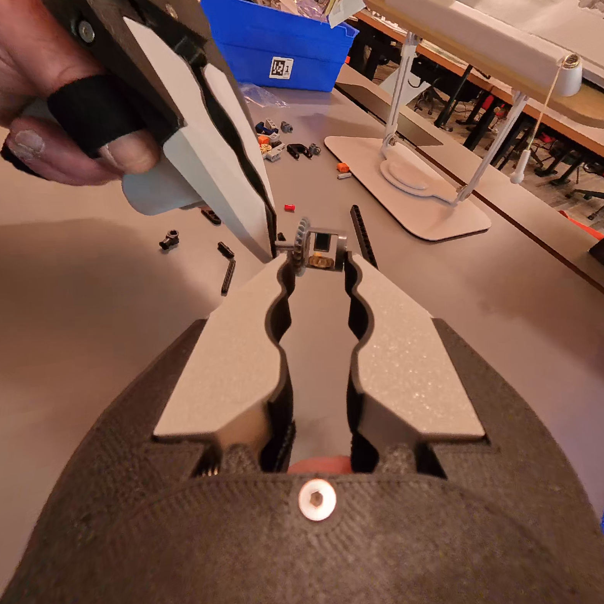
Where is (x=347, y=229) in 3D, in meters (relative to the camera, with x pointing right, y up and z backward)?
(0.048, 0.074, -0.309)

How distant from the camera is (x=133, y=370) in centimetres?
17.5

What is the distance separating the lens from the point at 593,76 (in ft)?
0.722

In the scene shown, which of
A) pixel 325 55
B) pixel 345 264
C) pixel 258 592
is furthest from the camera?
pixel 325 55

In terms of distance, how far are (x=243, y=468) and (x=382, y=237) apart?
11.45 inches

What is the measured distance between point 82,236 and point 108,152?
0.117 metres

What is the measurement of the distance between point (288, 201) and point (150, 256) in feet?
0.480

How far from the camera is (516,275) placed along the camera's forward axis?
1.110ft

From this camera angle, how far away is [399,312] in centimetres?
9.4

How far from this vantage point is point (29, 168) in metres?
0.167

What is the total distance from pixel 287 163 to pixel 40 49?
268 millimetres

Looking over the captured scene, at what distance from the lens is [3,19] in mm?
111

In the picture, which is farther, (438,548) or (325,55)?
(325,55)

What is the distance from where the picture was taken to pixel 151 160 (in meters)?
0.132

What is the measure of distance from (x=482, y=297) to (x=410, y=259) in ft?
0.259

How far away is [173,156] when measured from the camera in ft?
0.403

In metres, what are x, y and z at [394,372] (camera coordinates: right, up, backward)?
(0.023, -0.017, -0.076)

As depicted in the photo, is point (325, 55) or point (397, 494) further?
point (325, 55)

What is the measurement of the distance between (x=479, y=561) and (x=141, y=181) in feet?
0.556

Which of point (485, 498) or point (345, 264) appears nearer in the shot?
point (485, 498)

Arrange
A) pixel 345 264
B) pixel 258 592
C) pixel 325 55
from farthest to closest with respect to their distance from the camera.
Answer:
pixel 325 55
pixel 345 264
pixel 258 592

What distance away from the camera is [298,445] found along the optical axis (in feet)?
0.563

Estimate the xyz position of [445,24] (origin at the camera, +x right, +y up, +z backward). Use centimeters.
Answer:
(13.6, 26.2, -26.9)
